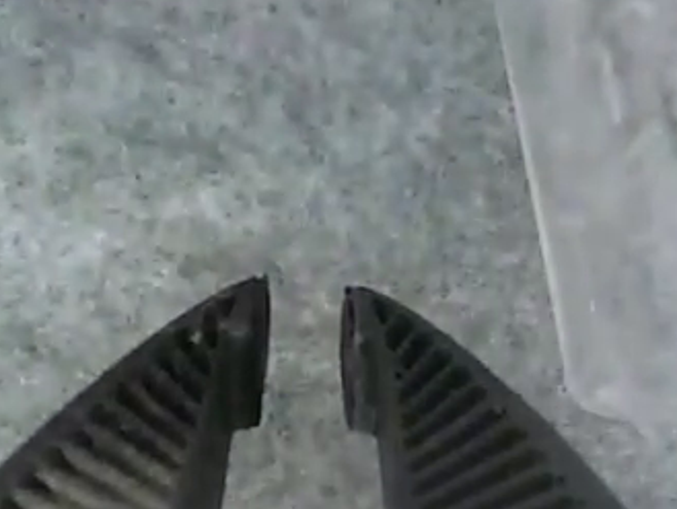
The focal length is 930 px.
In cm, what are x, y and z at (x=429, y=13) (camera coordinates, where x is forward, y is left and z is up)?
(14.6, -1.5, 3.9)

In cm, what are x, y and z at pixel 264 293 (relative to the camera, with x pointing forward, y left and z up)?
(13.3, 1.0, -0.5)

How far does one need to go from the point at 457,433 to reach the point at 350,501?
46mm

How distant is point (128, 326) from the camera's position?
14.0cm

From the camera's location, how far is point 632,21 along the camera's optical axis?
151mm

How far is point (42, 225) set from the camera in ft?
0.453

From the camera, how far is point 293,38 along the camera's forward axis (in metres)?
0.143

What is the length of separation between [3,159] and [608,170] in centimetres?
9.4

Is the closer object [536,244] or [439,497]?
[439,497]

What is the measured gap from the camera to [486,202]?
0.148m

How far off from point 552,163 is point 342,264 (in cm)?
3.8

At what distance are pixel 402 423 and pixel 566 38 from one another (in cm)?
7.5

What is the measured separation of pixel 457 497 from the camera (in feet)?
0.313

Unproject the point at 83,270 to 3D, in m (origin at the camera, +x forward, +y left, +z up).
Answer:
(0.139, 0.037, -0.002)

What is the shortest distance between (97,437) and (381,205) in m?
0.062

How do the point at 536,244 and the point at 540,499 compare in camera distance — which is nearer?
the point at 540,499

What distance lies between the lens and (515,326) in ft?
0.488

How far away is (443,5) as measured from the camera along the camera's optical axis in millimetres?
146

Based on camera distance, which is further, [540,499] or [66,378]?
[66,378]

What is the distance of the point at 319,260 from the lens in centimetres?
14.4

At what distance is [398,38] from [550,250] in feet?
0.138
